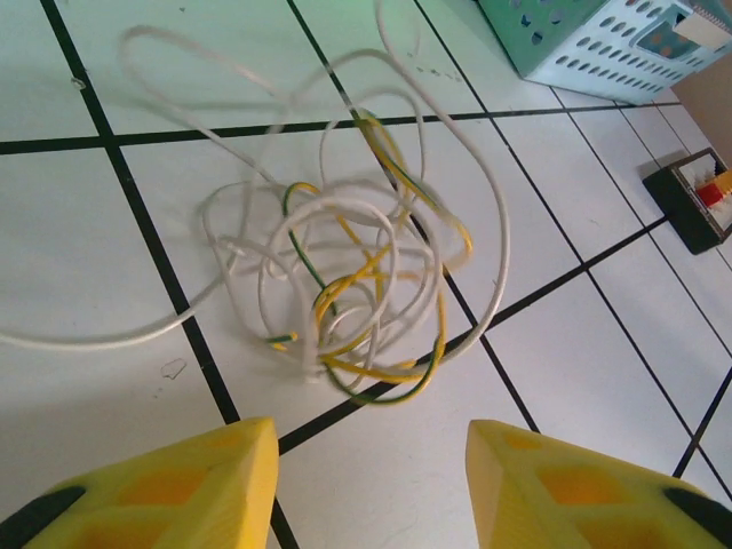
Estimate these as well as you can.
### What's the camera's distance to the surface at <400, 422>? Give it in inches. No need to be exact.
6 in

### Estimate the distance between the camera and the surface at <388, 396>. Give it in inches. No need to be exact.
6 in

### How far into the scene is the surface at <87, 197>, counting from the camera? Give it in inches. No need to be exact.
5 in

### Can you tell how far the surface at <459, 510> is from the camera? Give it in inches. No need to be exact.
5 in

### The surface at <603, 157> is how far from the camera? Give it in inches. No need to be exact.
13 in

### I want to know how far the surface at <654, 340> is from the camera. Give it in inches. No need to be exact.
10 in

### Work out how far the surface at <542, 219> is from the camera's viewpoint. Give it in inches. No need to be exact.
9 in

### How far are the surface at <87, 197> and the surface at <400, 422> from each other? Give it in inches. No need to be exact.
4 in

